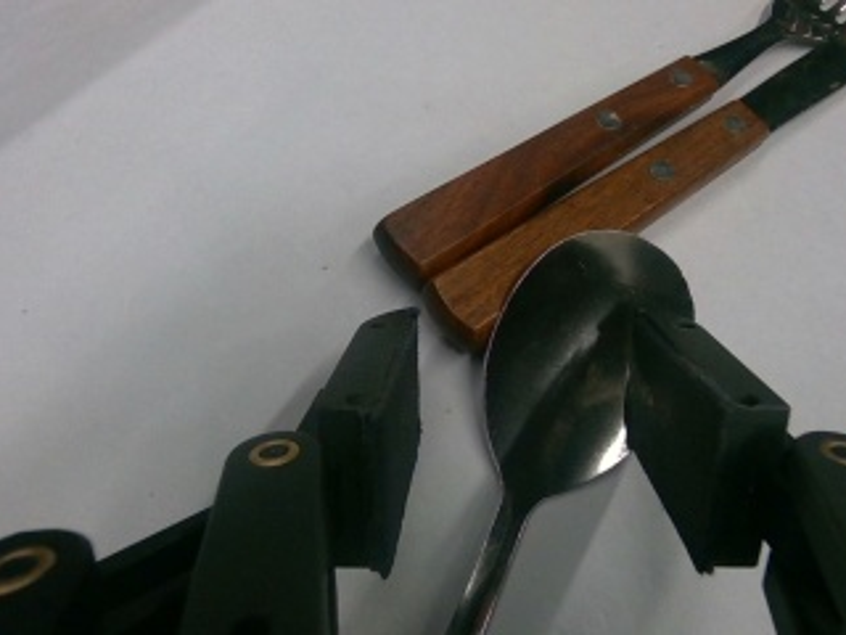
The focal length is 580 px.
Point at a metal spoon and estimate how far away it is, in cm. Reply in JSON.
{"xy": [556, 361], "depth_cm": 9.4}
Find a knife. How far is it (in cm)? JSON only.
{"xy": [622, 202], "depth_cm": 12.4}
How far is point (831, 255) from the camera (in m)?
0.140
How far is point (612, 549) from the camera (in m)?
0.105
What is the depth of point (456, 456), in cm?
10.8
